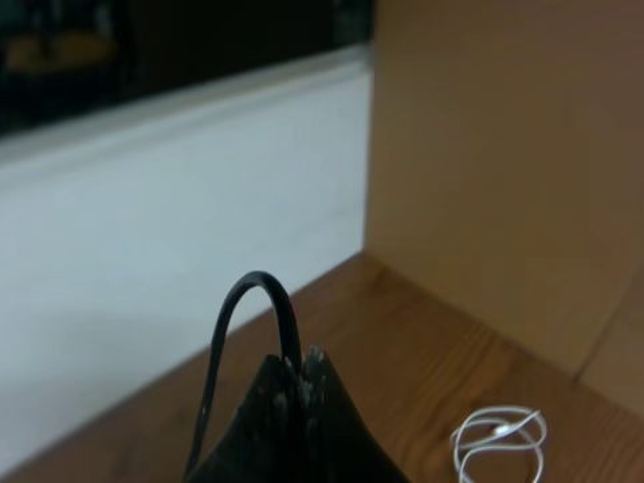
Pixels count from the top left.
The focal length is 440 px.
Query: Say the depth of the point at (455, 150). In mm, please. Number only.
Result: 634
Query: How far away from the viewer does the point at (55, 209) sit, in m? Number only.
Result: 0.424
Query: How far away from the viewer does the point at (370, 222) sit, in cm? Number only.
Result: 82.8
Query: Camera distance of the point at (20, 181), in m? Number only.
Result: 0.391
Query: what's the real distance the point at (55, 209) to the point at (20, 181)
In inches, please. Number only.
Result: 1.7
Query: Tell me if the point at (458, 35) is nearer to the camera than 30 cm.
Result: No.
